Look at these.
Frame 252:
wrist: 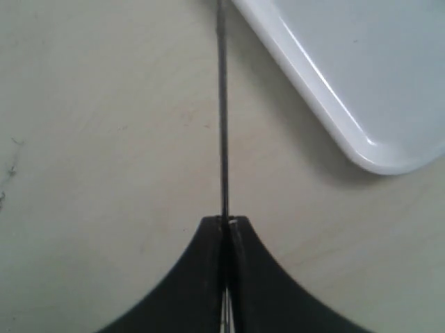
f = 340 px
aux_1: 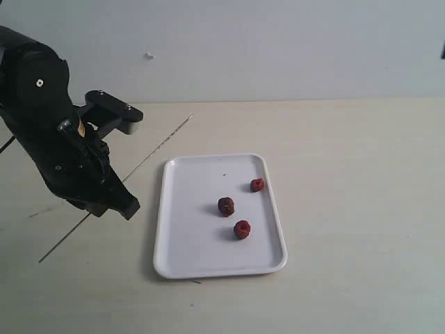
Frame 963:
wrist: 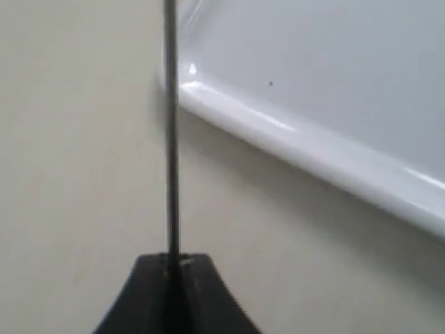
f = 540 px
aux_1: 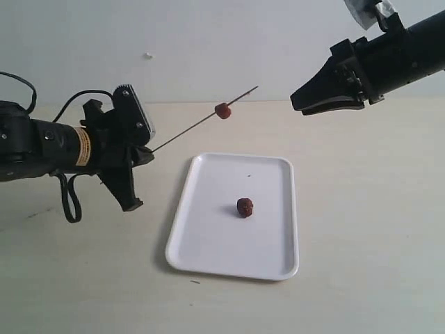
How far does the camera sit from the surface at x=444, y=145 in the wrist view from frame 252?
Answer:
Roughly 204 millimetres.
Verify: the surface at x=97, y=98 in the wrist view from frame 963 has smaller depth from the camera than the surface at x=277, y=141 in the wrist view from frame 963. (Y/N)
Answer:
N
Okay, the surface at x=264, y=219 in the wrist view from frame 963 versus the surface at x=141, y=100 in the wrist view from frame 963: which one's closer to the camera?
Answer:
Looks like the surface at x=264, y=219 in the wrist view from frame 963.
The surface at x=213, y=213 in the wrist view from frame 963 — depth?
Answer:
Approximately 234 millimetres.
